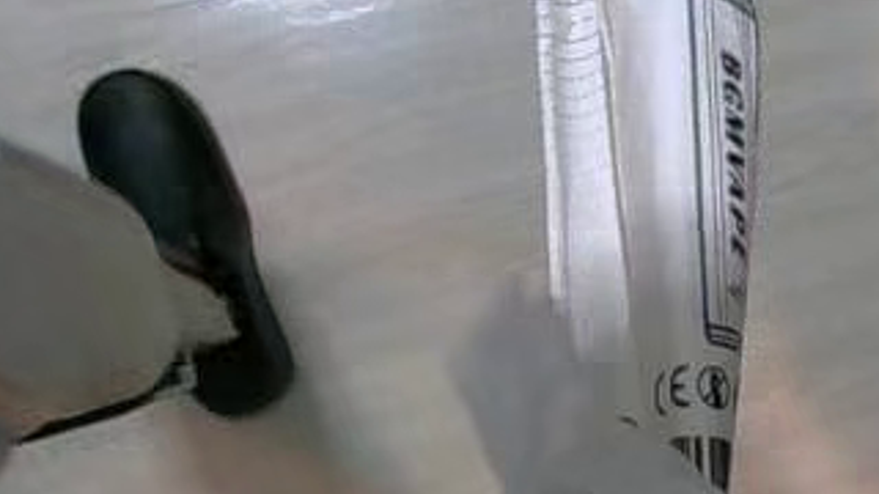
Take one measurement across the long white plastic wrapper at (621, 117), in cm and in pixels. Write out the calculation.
True span ≈ 2.7 cm
Opposite edges: (542, 118), (756, 116)
Span in the image = √((756 − 542)² + (118 − 116)²) = 214 px
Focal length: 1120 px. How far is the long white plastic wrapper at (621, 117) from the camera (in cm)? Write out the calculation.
Distance = focal length × true span ÷ span in the image = 1120 × 2.7 ÷ 214 = 14.1 cm
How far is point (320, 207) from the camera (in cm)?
60.2
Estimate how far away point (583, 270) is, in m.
0.127
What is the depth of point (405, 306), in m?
0.609
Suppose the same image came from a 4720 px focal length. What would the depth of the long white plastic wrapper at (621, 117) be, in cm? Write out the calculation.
Distance = focal length × true span ÷ span in the image = 4720 × 2.7 ÷ 214 = 59.6 cm
